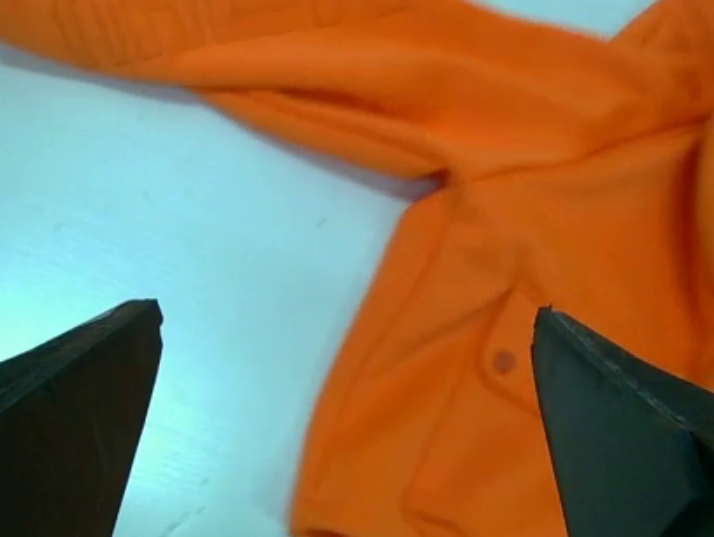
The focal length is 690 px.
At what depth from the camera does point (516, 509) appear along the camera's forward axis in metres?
0.435

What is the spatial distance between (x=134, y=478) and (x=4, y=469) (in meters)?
0.323

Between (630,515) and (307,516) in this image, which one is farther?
(307,516)

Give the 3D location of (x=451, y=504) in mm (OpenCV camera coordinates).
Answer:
(58, 144, 425)

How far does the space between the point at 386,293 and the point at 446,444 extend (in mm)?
103

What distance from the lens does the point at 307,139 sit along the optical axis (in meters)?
0.470

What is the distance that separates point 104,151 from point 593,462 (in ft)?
1.316

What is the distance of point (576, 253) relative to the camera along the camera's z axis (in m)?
0.505

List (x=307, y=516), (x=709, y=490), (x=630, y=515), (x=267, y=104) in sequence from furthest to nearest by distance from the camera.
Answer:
(x=267, y=104) → (x=307, y=516) → (x=630, y=515) → (x=709, y=490)

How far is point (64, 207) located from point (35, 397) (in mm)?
355

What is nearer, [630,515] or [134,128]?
[630,515]

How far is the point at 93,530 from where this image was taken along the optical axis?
11.9 cm

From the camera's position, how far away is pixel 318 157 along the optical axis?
486 millimetres

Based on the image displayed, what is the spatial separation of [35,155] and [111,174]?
0.046 metres

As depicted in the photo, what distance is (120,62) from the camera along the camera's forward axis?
43.9 cm

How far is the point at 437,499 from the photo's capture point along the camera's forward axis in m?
0.424

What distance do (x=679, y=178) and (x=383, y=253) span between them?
0.259m

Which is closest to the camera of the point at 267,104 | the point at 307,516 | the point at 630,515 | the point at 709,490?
the point at 709,490

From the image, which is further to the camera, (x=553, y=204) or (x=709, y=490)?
(x=553, y=204)

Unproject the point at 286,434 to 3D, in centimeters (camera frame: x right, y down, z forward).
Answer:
(-4.2, 10.0, 42.1)

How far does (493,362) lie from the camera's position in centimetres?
46.4

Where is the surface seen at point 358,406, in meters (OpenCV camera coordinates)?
(0.001, 0.085, 0.431)

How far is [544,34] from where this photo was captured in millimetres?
561
